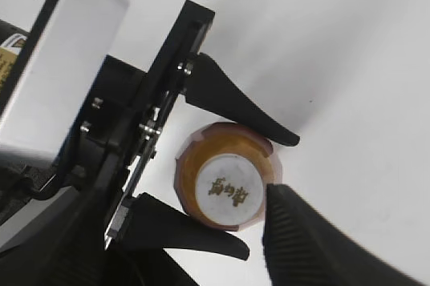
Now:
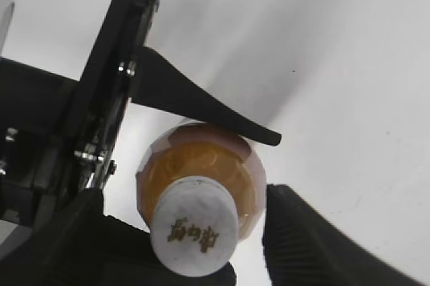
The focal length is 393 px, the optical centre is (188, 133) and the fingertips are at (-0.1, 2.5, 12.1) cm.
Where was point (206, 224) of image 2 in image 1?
[239, 185]
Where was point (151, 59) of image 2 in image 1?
[205, 63]
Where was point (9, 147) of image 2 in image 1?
[92, 112]
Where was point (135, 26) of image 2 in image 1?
[193, 38]
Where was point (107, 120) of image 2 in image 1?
[164, 107]
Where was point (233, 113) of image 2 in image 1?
[263, 114]
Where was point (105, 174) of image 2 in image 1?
[151, 153]
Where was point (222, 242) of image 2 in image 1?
[250, 200]
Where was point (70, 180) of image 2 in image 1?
[127, 150]
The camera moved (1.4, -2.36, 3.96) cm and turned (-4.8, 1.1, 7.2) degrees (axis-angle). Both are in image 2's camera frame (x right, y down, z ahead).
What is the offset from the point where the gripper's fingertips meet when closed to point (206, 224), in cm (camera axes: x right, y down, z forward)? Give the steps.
In image 1: (239, 185)
Lens distortion: small
With the camera's turn undone = (239, 185) rotated by (4.8, -1.1, -7.2) degrees = (235, 146)
Disparity in y = 146 − 224 = -78 px
Pixels from centre = 146 − 133 = 13 px
Depth = (focal length × move down − pixels from centre × move ahead) ÷ disparity = (393 × (-2.36) − 13 × 3.96) ÷ (-78) = (-927.48 − 51.48) ÷ (-78) = -978.96 ÷ (-78) = 12.6 cm
Right of the camera = (x − centre x) × depth ÷ focal length = (206 − 188) × 12.6 ÷ 393 = 0.6 cm
Down from the camera = (y − centre y) × depth ÷ focal length = (224 − 133) × 12.6 ÷ 393 = 2.9 cm
Offset = (right, down, depth) − fingertips = (0.6, 2.9, 12.6) − (-0.1, 2.5, 12.1) = (0.7, 0.4, 0.5) cm
Between the fingers? yes
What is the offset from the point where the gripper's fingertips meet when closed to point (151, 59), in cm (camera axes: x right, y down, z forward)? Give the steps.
In image 1: (205, 63)
Lens distortion: small
With the camera's turn undone = (205, 63) rotated by (4.8, -1.1, -7.2) degrees = (187, 27)
Disparity in x = 187 − 151 = 36 px
Pixels from centre = 187 − 188 = -1 px
Depth = (focal length × move right − pixels from centre × move ahead) ÷ disparity = (393 × 1.4 − (-1) × 3.96) ÷ 36 = (550.2 − (-3.96)) ÷ 36 = 554.16 ÷ 36 = 15.4 cm
Right of the camera = (x − centre x) × depth ÷ focal length = (151 − 188) × 15.4 ÷ 393 = -1.4 cm
Down from the camera = (y − centre y) × depth ÷ focal length = (59 − 133) × 15.4 ÷ 393 = -2.9 cm
Offset = (right, down, depth) − fingertips = (-1.4, -2.9, 15.4) − (-0.1, 2.5, 12.1) = (-1.3, -5.4, 3.3) cm
Between the fingers? no
